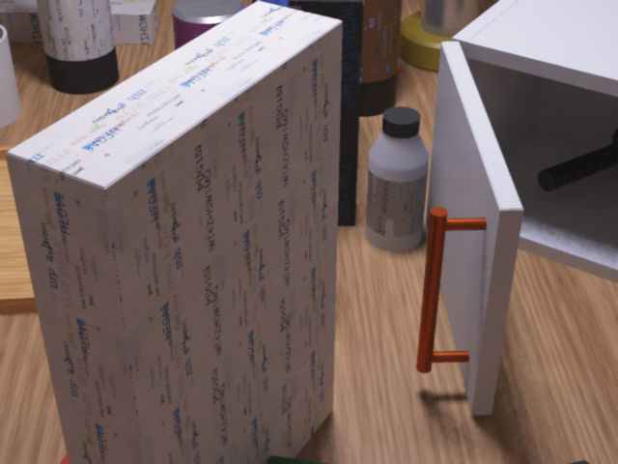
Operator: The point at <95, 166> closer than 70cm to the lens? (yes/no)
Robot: yes
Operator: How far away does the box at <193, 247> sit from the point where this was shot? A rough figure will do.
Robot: About 45cm from the camera.
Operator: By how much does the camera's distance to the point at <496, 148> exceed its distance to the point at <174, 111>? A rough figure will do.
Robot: It's 20cm farther away.
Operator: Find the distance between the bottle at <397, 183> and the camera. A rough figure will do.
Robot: 78cm from the camera.
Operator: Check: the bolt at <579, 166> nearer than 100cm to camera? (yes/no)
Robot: yes
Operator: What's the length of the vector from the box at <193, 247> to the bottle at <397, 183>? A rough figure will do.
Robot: That's roughly 36cm.
